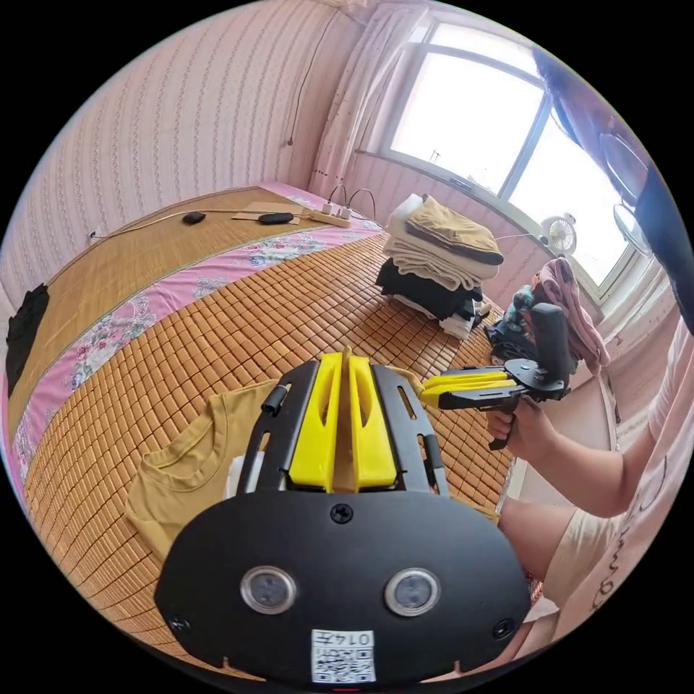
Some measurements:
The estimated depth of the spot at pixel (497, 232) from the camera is 102 cm.
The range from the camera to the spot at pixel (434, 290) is 48 cm.
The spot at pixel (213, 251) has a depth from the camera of 54 cm.
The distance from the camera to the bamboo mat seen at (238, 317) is 42 cm.
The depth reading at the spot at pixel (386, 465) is 6 cm.
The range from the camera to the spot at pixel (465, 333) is 53 cm.
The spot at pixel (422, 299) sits 52 cm from the camera.
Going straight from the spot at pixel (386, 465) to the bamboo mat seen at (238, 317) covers 47 cm.
